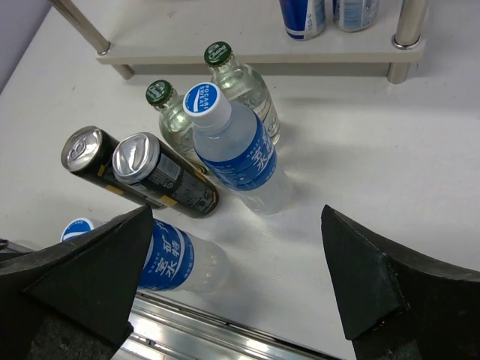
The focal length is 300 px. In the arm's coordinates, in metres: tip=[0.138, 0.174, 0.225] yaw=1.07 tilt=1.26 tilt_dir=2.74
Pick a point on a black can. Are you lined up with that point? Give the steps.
Black can: pixel (87, 151)
Where the gripper would land if it went straight down: (299, 259)
Gap right in the image ≈ -0.193 m
Gap up in the image ≈ 0.100 m
Image right, in the arm's axes = (cos(yaw), sin(yaw)) = (cos(1.07), sin(1.07)) = (0.480, 0.877)
Image up, in the arm's axes = (-sin(yaw), cos(yaw)) = (-0.877, 0.480)
Move = gap right * image right + gap up * image up = -0.193 * (0.480, 0.877) + 0.100 * (-0.877, 0.480) = (-0.180, -0.121) m
New position = tip + move = (0.138, 0.174) + (-0.180, -0.121) = (-0.042, 0.053) m
Distance to move = sqrt((-0.180)^2 + (-0.121)^2) = 0.217 m
Lined up (within 0.02 m)? 0.217 >= 0.02, so no
